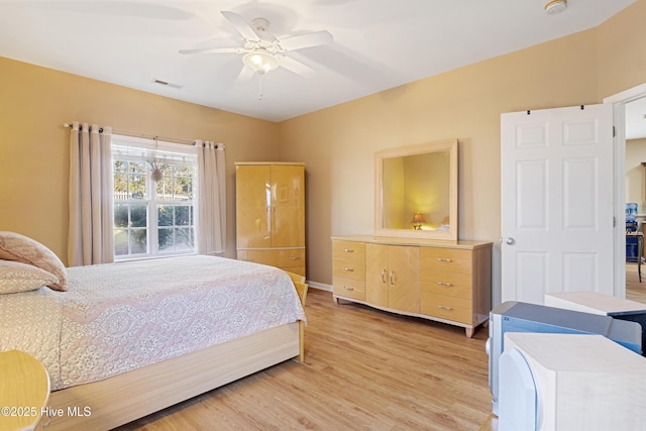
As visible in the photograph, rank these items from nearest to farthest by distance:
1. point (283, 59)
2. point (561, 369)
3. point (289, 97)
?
point (561, 369) < point (283, 59) < point (289, 97)

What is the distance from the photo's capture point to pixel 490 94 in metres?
3.22

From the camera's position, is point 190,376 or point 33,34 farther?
point 33,34

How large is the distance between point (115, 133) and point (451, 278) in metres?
3.99

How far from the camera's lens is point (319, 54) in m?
3.02

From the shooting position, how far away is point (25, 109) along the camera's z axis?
3121mm

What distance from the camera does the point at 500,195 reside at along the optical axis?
3156 millimetres

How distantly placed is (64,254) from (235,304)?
2.44 meters

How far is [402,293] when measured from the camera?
3.40 m

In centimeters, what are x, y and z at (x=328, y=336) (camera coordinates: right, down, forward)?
(5, 116, 303)

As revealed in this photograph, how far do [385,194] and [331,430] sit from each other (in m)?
2.83

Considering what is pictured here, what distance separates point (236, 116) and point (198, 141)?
2.68ft

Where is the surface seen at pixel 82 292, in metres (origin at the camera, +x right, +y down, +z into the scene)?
(-1.37, 0.44, 1.81)

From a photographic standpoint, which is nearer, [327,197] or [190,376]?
[190,376]

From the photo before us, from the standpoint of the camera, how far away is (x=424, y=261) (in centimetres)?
324

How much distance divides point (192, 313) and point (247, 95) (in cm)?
303

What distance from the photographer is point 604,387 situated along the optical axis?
55 centimetres

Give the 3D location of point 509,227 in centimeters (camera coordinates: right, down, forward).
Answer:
(173, 11, 295)

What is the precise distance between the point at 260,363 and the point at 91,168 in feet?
9.24

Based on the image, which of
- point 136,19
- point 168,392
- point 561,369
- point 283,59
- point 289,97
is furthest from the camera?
point 289,97

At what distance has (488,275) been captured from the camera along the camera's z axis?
10.5ft

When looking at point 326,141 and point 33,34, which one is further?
point 326,141

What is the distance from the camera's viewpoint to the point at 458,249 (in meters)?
3.00
